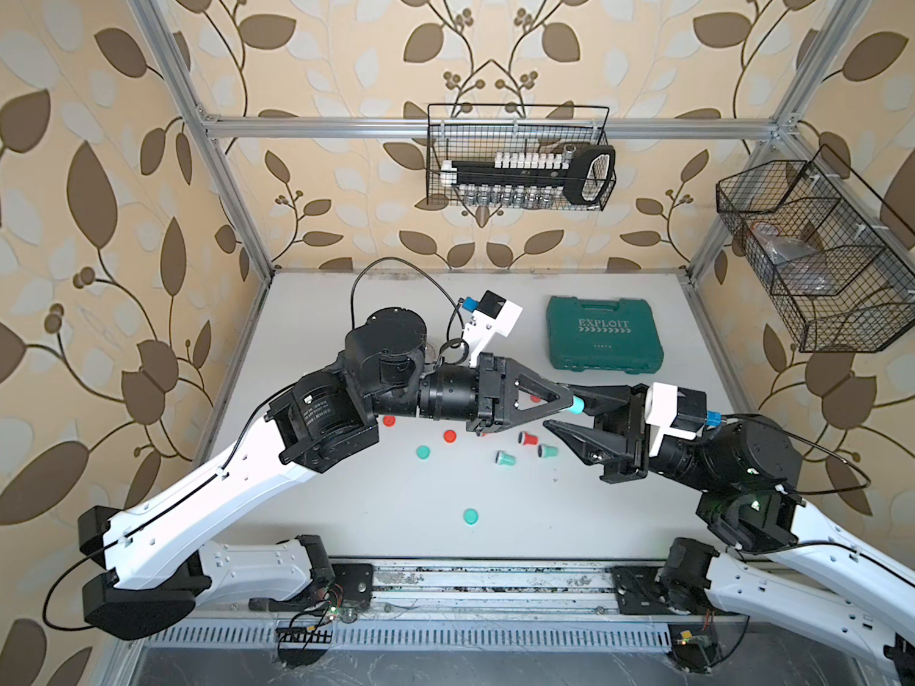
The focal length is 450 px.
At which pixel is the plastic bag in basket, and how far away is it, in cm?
(799, 263), 70.7 cm
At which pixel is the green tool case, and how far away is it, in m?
(622, 335), 1.038 m
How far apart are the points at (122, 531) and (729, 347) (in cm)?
123.2
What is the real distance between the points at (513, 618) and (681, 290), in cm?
88.5
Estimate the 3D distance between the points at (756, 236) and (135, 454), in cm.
112.4
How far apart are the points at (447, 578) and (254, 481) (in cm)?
51.4
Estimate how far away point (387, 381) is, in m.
0.407
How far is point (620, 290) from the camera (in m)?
1.196
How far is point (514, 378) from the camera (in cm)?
44.5
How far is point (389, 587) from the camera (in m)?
0.766
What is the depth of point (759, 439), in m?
0.423
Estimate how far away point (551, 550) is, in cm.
82.1
